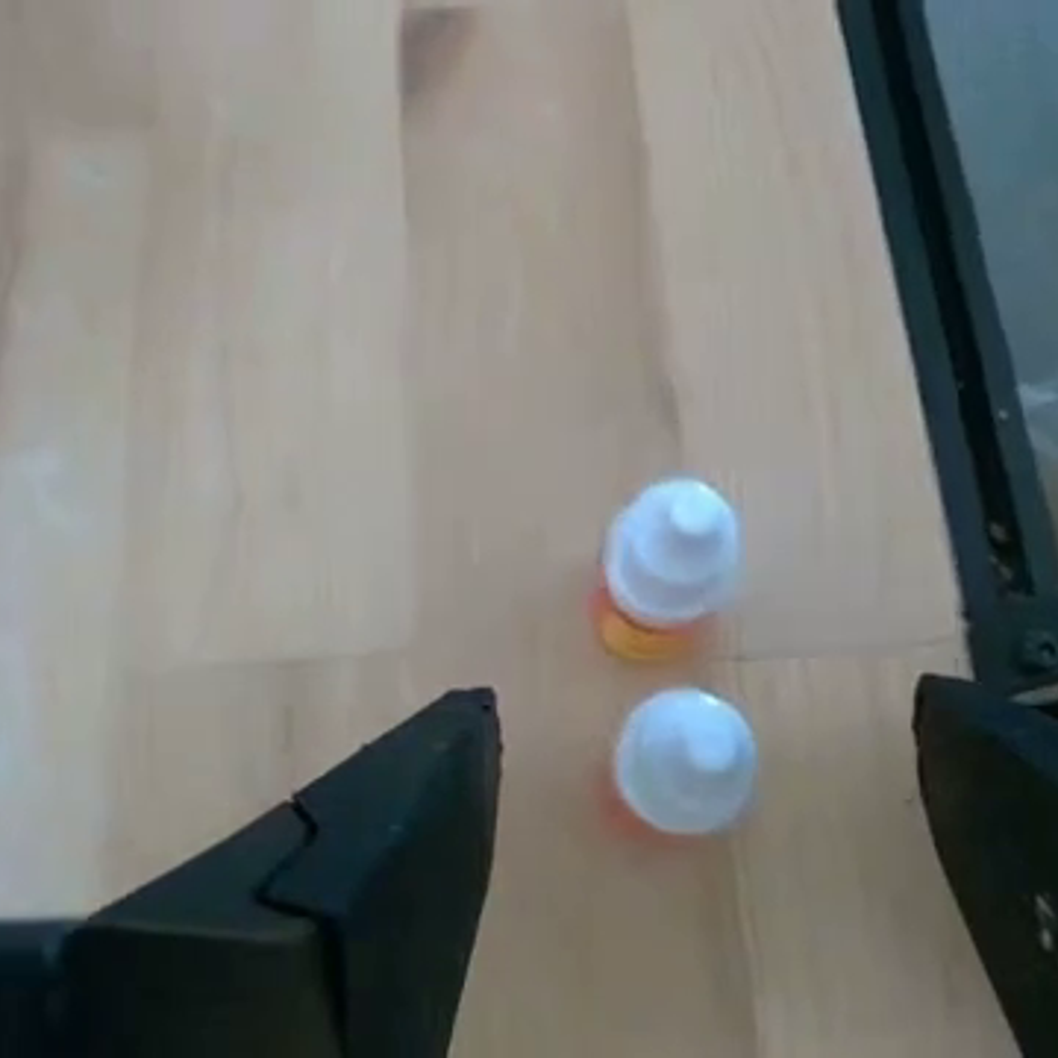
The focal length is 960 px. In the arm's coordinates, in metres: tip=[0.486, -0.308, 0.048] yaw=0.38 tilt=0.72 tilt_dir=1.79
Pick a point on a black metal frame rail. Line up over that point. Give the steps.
Black metal frame rail: pixel (944, 327)
Going straight down, the gripper lands at: (700, 706)
Error right in the picture ≈ 0.058 m
Error up in the picture ≈ 0.081 m
Picture right, in the arm's axes = (cos(yaw), sin(yaw)) = (cos(0.38), sin(0.38)) = (0.929, 0.371)
Picture up, in the arm's axes = (-sin(yaw), cos(yaw)) = (-0.371, 0.929)
Move = error right · picture right + error up · picture up = 0.058 · (0.929, 0.371) + 0.081 · (-0.371, 0.929) = (0.024, 0.097) m
Target = tip + move = (0.486, -0.308) + (0.024, 0.097) = (0.510, -0.211) m
Length of the move = √(0.024² + 0.097²) = 0.100 m
Lined up to begin with (within 0.02 m)? 0.100 ≥ 0.02, so no
